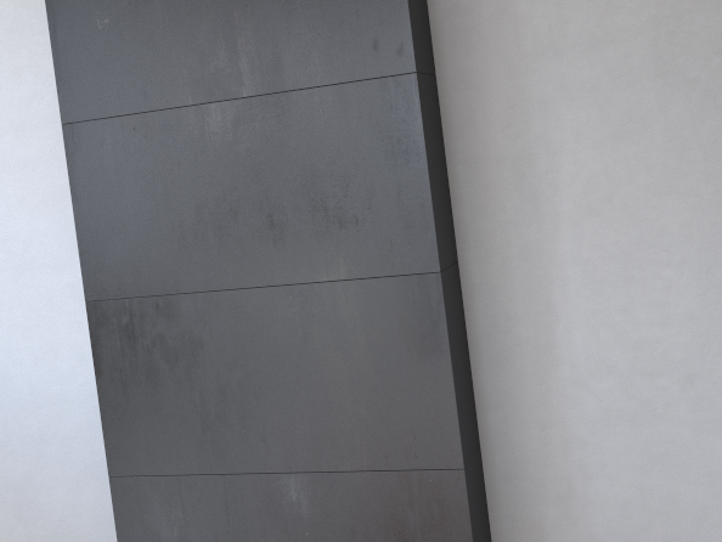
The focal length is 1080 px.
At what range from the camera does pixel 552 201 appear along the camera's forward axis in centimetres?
413

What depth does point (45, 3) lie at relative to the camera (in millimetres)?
4275

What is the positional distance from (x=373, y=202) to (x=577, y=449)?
125cm

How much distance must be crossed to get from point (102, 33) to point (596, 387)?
2.37 m

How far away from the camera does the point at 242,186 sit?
4142mm

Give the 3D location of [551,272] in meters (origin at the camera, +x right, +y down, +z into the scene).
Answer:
(0.73, 0.00, 4.17)

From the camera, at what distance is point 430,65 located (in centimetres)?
412

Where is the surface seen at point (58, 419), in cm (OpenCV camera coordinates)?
(-137, 68, 490)

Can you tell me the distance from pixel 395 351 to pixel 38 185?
6.09 feet

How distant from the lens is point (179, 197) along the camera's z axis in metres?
4.23

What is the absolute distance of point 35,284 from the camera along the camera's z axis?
484 cm

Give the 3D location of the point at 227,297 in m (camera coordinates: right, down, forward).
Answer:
(-0.52, 0.10, 4.22)

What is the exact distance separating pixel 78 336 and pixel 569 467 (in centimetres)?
219

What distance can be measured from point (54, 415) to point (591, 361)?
2.41 m

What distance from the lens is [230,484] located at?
4333mm

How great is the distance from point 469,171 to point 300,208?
68 centimetres

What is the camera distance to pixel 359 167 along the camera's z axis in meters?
4.00

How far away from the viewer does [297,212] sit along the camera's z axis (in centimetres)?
409

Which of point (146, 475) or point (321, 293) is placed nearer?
point (321, 293)

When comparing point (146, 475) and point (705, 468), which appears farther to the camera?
point (146, 475)

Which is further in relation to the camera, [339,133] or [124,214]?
[124,214]
